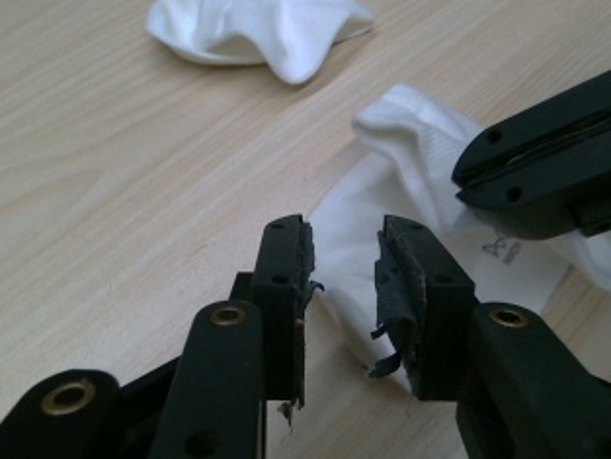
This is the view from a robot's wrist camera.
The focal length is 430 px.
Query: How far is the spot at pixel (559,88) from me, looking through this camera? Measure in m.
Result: 0.189
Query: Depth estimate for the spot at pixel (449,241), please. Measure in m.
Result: 0.149
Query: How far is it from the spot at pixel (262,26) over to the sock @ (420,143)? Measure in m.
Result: 0.101
